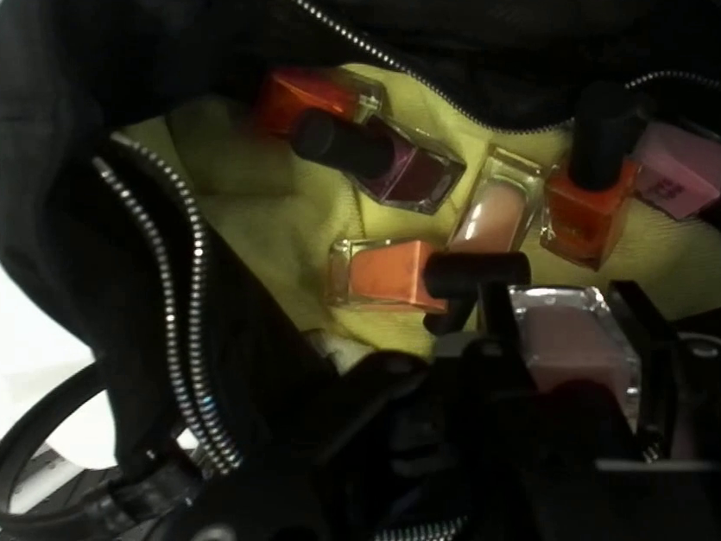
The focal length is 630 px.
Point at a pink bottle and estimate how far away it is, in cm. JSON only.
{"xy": [682, 159], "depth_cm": 23.1}
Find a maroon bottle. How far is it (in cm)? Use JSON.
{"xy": [406, 170], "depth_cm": 22.7}
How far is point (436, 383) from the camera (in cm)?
12.3
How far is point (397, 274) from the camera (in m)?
0.237
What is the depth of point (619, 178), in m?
0.217
